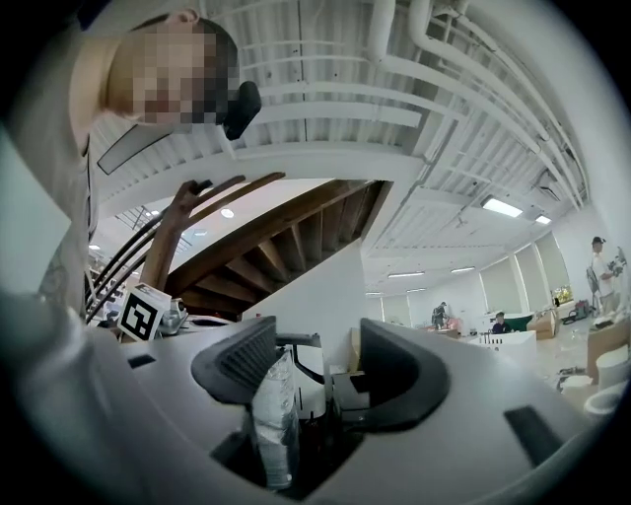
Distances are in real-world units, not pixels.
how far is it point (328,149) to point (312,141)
20.3 centimetres.
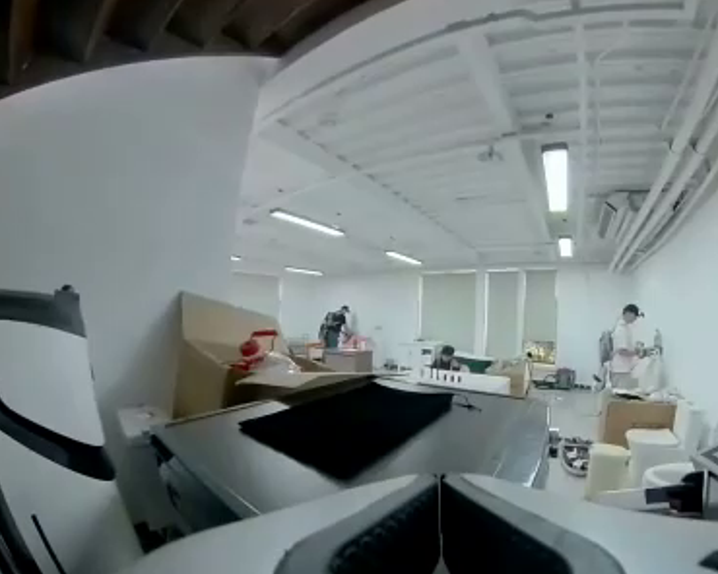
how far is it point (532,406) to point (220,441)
58.6 centimetres.
